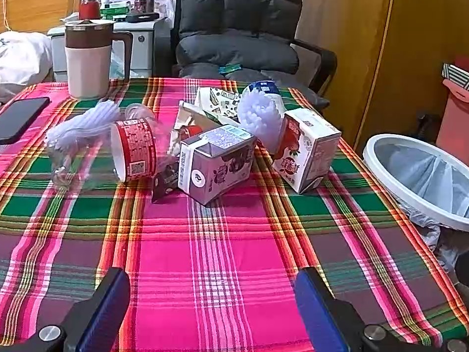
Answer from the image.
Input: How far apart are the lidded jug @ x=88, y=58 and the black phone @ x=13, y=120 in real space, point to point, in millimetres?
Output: Roughly 158 millimetres
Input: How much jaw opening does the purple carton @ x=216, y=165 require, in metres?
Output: Roughly 0.083 metres
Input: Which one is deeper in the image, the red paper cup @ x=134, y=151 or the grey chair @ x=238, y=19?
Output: The grey chair
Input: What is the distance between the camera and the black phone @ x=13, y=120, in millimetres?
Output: Roughly 389 millimetres
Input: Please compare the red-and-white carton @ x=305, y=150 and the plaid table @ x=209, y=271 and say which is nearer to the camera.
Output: The plaid table
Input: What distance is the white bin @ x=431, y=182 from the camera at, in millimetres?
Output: Roughly 454 millimetres
